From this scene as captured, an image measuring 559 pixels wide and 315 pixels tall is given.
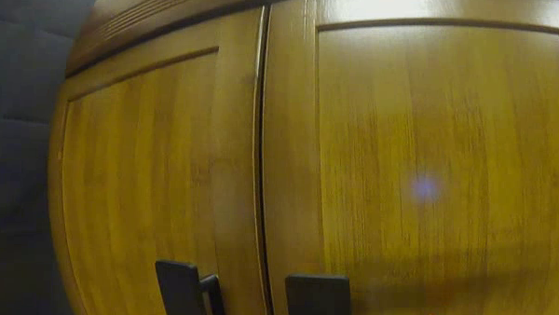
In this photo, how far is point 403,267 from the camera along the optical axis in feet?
0.441

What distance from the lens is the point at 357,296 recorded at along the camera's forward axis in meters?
0.142

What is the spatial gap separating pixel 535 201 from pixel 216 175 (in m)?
0.184

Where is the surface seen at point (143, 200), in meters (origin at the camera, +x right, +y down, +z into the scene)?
(-0.103, 0.032, 0.204)

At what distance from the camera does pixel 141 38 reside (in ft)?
0.759

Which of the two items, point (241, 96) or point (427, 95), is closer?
point (427, 95)

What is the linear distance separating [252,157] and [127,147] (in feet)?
0.378

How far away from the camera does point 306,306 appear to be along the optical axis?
133 millimetres

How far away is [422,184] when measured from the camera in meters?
0.137

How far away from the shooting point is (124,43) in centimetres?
23.8

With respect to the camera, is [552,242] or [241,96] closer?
[552,242]

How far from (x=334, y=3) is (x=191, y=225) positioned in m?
0.185

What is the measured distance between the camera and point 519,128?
11.9cm

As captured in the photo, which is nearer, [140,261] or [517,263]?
[517,263]

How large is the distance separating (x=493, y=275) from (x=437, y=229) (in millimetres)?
44

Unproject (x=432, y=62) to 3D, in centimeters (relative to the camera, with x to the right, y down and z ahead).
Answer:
(8.0, -6.2, 14.1)

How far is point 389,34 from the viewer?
15.2 cm

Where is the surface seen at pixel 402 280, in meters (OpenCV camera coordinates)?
(0.062, 0.073, 0.134)

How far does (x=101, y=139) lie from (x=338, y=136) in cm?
20.5

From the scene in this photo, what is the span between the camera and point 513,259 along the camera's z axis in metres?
0.111

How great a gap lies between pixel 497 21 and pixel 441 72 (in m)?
0.060
